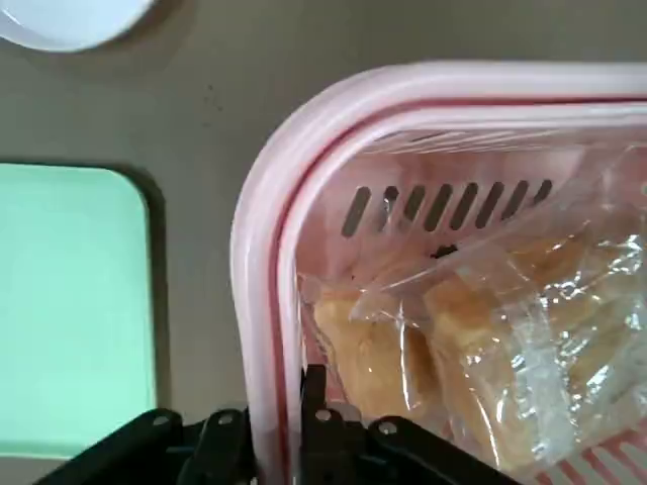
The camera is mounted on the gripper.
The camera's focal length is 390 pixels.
Estimate depth: the spot at pixel (x=226, y=73).
About 30.1 cm.
The spot at pixel (x=232, y=181): less than 20 cm from camera? Write 1 for yes and 0 for no.
0
Camera distance of the spot at pixel (x=175, y=349)?
About 34.8 cm.
distance from the spot at pixel (x=121, y=259) to the spot at pixel (x=175, y=349)?
About 9.1 cm.
Along the viewing direction, how far away is the spot at pixel (x=398, y=208)?
About 24.2 cm.
Based on this photo, what's the distance between the spot at pixel (x=398, y=208) and the spot at pixel (x=226, y=73)?
About 17.4 cm.
